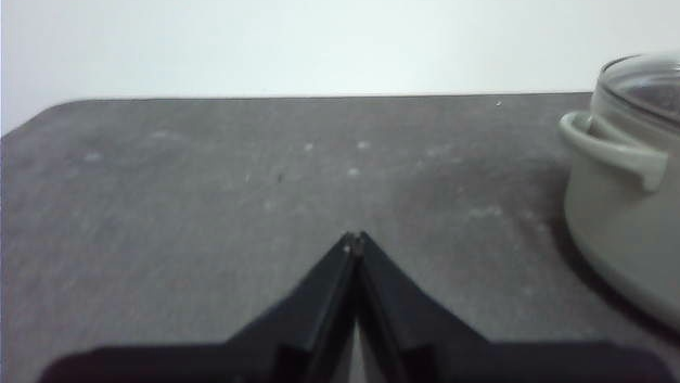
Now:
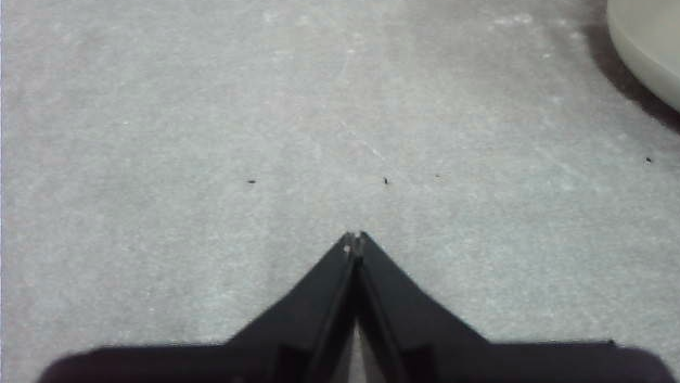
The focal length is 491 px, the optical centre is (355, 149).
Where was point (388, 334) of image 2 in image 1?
on the gripper
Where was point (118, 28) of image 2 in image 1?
[132, 217]
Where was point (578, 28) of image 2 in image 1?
[543, 220]
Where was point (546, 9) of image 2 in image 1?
[514, 201]
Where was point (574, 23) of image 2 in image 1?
[539, 215]
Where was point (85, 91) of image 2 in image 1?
[96, 280]
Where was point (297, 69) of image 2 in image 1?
[293, 258]
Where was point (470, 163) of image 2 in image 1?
hidden
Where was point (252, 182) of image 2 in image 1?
hidden
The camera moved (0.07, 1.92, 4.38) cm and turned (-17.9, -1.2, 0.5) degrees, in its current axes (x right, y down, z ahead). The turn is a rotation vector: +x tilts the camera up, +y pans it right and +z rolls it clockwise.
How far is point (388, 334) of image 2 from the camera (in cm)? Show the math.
Same point in image 1: it moves with the camera, so can't triangulate
Depth by eye ≈ 8.0 cm
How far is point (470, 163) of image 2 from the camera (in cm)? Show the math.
Same point in image 1: hidden, so can't triangulate
Depth by eye ≈ 27.6 cm
